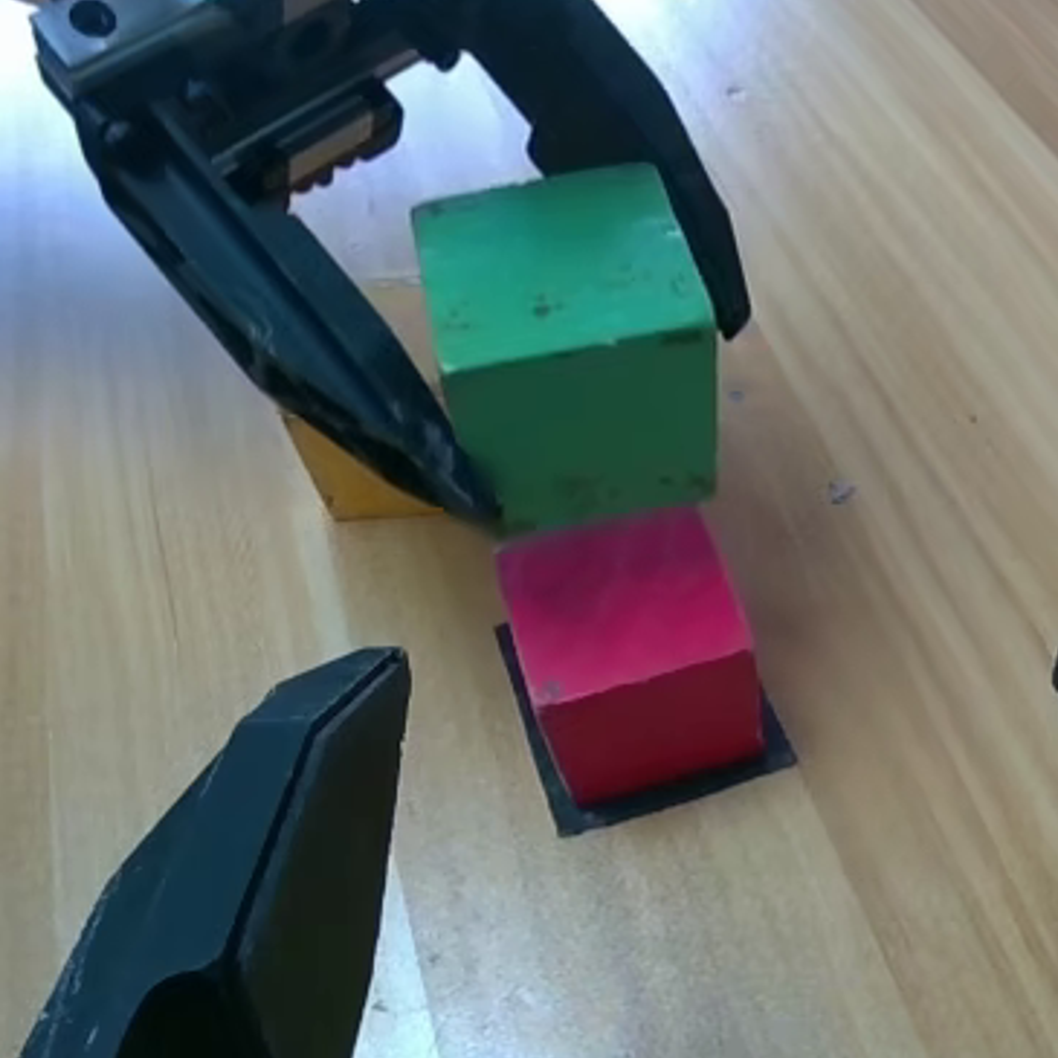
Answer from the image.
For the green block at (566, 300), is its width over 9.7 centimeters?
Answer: No
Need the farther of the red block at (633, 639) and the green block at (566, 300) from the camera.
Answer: The red block
